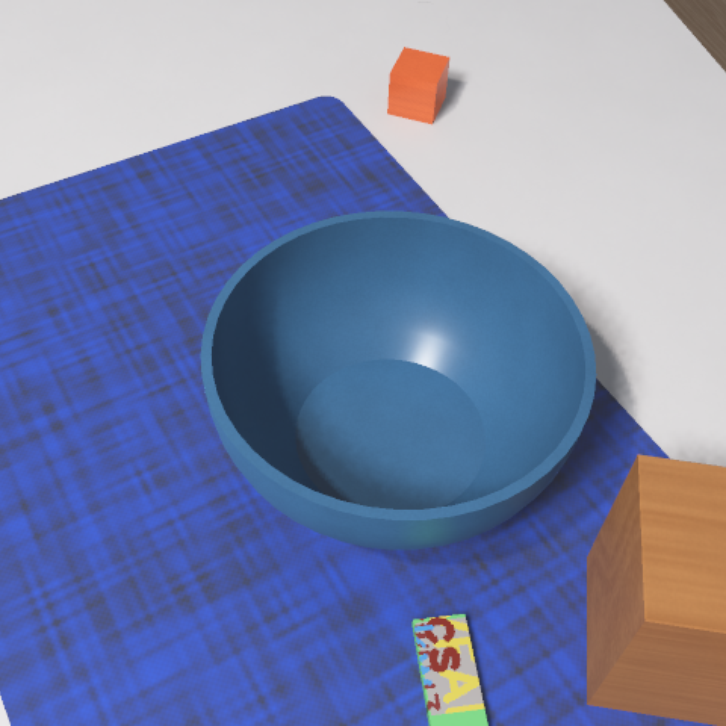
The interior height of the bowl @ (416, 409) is 4 cm.
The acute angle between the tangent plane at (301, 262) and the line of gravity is 7°.
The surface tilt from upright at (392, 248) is 9°.
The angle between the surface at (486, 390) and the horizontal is 40°.
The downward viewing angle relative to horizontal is 52°.
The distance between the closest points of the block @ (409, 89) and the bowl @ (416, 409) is 11 cm.
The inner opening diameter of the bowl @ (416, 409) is 10 cm.
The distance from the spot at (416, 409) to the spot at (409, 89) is 16 cm.
